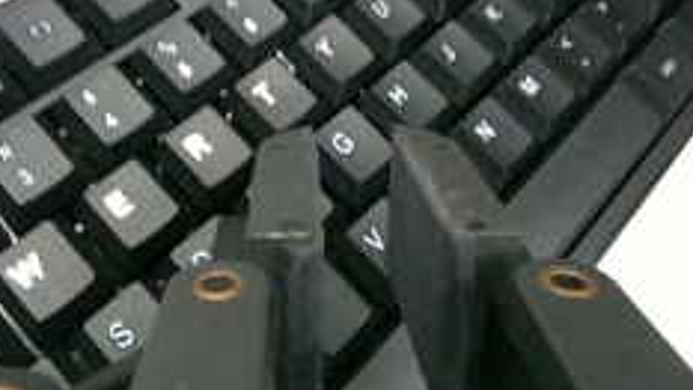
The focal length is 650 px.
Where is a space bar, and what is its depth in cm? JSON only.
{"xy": [551, 206], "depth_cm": 14.0}
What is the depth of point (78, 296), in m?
0.11
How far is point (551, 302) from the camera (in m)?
0.07
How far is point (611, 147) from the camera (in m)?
0.15
